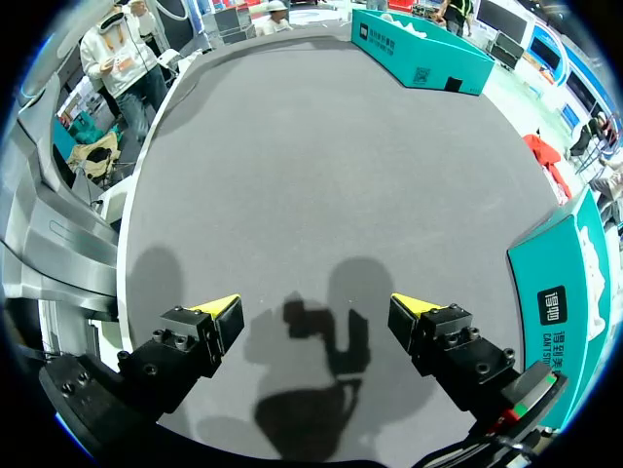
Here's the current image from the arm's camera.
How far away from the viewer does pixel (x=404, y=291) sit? 8.4 in.
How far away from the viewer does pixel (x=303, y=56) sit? 17.6 in.
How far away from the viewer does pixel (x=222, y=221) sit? 10.1 in.
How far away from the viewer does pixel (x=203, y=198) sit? 10.7 in.
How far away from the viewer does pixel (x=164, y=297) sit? 8.6 in.
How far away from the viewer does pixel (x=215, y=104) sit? 14.6 in.
